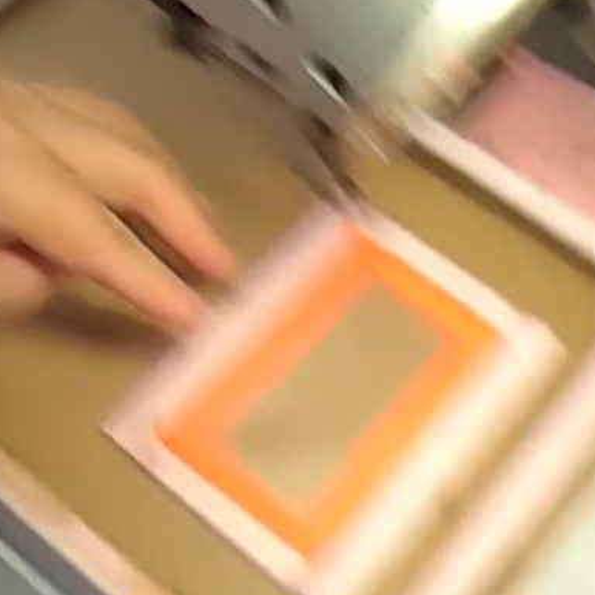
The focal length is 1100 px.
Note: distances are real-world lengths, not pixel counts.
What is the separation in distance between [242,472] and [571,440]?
0.10 metres

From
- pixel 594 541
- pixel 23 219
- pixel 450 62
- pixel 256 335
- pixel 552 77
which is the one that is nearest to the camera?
pixel 450 62

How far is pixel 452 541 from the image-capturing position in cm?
32.5

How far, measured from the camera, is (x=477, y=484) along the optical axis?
13.24 inches

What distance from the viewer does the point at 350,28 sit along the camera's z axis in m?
0.25

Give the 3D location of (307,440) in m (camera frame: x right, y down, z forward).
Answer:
(0.003, 0.045, 0.346)

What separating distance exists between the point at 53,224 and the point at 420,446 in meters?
0.13

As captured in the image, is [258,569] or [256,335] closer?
[258,569]

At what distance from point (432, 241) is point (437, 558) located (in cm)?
11.0

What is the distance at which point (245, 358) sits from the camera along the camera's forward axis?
35.9cm

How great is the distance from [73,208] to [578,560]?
18.1 cm

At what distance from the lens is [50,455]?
1.099 ft

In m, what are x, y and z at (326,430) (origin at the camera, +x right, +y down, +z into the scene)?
(0.009, 0.042, 0.348)

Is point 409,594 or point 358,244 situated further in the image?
point 358,244

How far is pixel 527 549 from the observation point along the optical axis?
0.33 m

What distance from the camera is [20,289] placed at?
31.0 cm

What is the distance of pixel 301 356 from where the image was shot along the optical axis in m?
0.36

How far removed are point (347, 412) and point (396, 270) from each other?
0.185ft

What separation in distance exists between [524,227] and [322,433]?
9.8 centimetres

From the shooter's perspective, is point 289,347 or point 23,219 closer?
point 23,219

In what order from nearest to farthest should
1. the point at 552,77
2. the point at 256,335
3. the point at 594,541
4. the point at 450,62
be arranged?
the point at 450,62 → the point at 594,541 → the point at 256,335 → the point at 552,77

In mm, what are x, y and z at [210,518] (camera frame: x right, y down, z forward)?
(-26, 67, 330)

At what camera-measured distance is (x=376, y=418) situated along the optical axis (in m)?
0.35
